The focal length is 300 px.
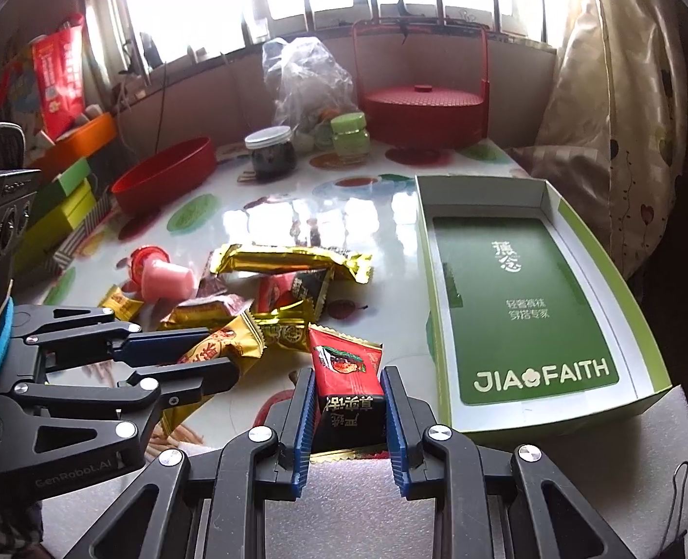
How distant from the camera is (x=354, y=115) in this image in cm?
38.7

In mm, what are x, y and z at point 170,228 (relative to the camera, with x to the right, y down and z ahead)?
(-235, -72, 353)

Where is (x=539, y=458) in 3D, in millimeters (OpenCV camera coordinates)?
(53, 47, 57)

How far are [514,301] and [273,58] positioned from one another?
51.7 centimetres

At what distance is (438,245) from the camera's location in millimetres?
248

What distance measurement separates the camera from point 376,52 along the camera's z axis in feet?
1.593

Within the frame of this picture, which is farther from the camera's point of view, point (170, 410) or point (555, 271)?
point (555, 271)

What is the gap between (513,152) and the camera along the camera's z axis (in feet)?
1.889

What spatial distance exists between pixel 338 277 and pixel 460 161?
0.281 metres

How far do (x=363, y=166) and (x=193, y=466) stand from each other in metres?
0.391

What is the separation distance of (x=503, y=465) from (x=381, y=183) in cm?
33.1

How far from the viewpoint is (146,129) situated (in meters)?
0.568

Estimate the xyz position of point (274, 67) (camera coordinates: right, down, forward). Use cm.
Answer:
(-12.0, -37.0, 41.5)

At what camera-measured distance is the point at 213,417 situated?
165mm

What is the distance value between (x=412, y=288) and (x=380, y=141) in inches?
13.29

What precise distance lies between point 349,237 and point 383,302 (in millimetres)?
86

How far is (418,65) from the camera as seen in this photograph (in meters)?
0.501

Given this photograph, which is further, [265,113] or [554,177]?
[265,113]

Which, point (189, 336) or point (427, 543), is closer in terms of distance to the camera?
point (427, 543)

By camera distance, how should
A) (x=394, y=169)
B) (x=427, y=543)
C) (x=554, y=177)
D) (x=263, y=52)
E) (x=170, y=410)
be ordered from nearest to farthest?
(x=427, y=543), (x=170, y=410), (x=394, y=169), (x=263, y=52), (x=554, y=177)

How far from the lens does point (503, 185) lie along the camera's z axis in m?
0.266

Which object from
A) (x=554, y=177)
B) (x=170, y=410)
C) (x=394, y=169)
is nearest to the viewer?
(x=170, y=410)

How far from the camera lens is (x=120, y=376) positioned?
0.193 m
